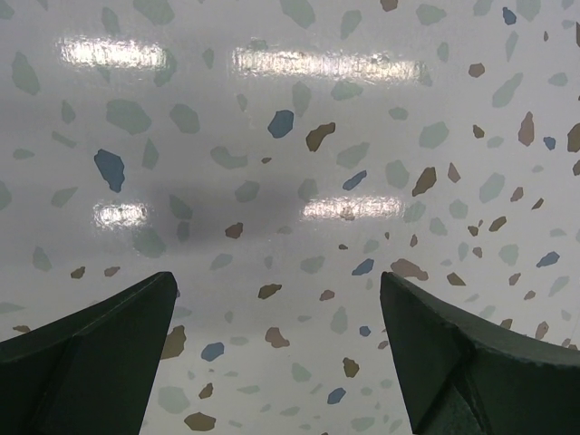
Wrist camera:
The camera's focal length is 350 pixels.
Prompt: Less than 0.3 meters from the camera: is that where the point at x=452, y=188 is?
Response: yes

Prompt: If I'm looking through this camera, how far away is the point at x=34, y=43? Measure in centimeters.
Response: 15.2 centimeters

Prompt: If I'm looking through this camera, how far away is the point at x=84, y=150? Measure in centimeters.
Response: 16.9 centimeters

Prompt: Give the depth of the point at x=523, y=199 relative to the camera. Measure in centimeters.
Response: 23.7 centimeters

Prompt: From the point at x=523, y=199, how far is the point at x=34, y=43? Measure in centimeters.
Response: 28.7 centimeters

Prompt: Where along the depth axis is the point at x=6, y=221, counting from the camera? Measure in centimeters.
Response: 17.2 centimeters

